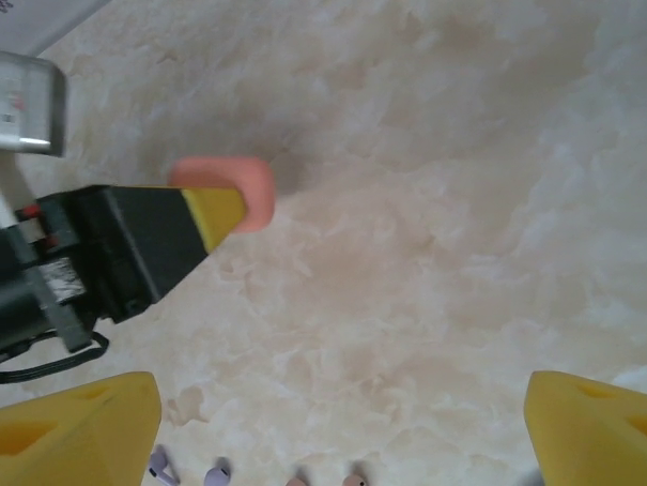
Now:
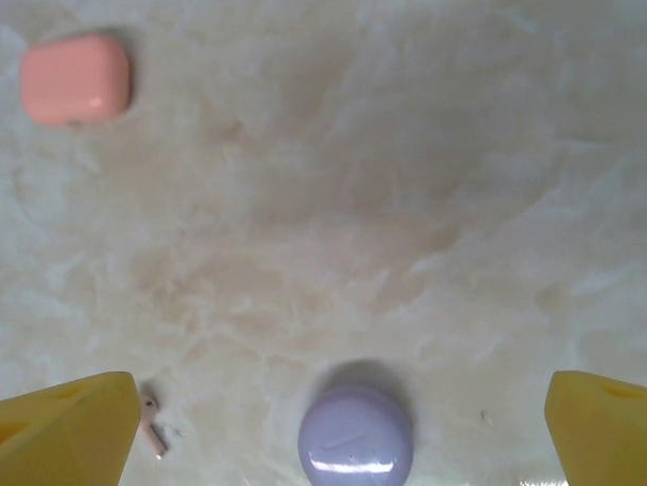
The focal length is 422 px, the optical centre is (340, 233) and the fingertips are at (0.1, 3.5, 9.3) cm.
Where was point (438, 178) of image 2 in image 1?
[639, 290]
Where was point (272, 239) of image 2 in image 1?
[468, 342]
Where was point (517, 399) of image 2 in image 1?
out of view
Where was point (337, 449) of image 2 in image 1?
out of view
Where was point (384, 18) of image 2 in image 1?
[567, 139]
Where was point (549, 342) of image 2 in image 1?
out of view
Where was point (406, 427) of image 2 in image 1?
out of view
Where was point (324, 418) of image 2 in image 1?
out of view
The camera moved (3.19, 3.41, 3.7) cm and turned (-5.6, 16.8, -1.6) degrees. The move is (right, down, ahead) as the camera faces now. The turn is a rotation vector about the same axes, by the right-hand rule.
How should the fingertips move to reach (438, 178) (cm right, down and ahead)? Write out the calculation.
In image 1: (639, 290)
Lens distortion: small
Corrected for the turn = (639, 290) rotated by (5.6, -16.8, 1.6) degrees = (479, 249)
Disparity in y = 249 - 178 = 71 px
Pixels from centre = 249 - 233 = 16 px
Depth = (focal length * move down - pixels from centre * move ahead) / disparity = (422 * 3.41 - 16 * 3.7) / 71 = (1439.02 - 59.2) / 71 = 1379.82 / 71 = 19.4 cm
Right of the camera = (x - centre x) * depth / focal length = (438 - 340) * 19.4 / 422 = 4.5 cm
Down from the camera = (y - centre y) * depth / focal length = (178 - 233) * 19.4 / 422 = -2.5 cm
Offset = (right, down, depth) - fingertips = (4.5, -2.5, 19.4) - (0.1, 3.5, 9.3) = (4.4, -6.0, 10.1) cm
Is that point where the fingertips would close? no
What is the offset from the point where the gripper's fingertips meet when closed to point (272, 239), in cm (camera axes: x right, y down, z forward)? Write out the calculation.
In image 1: (468, 342)
Lens distortion: small
Corrected for the turn = (468, 342) rotated by (5.6, -16.8, 1.6) degrees = (337, 297)
Disparity in x = 337 - 272 = 65 px
Pixels from centre = 337 - 340 = -3 px
Depth = (focal length * move right - pixels from centre * move ahead) / disparity = (422 * 3.19 - (-3) * 3.7) / 65 = (1346.18 - (-11.1)) / 65 = 1357.28 / 65 = 20.9 cm
Right of the camera = (x - centre x) * depth / focal length = (272 - 340) * 20.9 / 422 = -3.4 cm
Down from the camera = (y - centre y) * depth / focal length = (239 - 233) * 20.9 / 422 = 0.3 cm
Offset = (right, down, depth) - fingertips = (-3.4, 0.3, 20.9) - (0.1, 3.5, 9.3) = (-3.5, -3.2, 11.6) cm
Is that point where the fingertips would close? no
